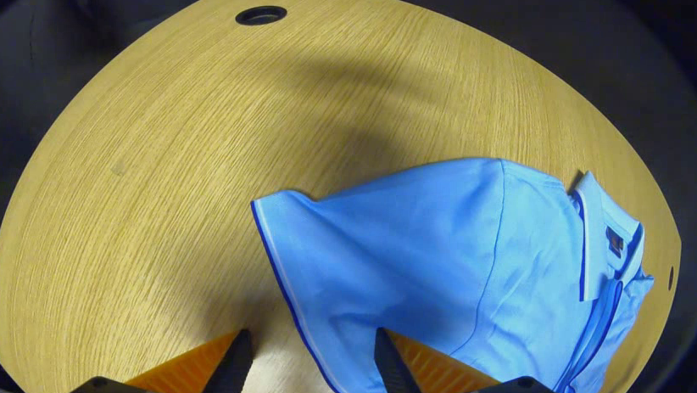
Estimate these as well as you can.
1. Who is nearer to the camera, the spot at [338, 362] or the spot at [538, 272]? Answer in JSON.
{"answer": "spot at [338, 362]"}
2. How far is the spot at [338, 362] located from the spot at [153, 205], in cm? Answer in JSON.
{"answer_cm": 16.6}
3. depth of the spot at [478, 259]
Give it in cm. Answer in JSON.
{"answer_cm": 15.8}
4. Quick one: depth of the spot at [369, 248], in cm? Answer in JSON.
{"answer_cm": 15.4}
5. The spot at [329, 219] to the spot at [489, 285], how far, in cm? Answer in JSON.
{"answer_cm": 11.6}
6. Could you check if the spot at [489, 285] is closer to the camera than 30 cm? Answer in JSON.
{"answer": true}
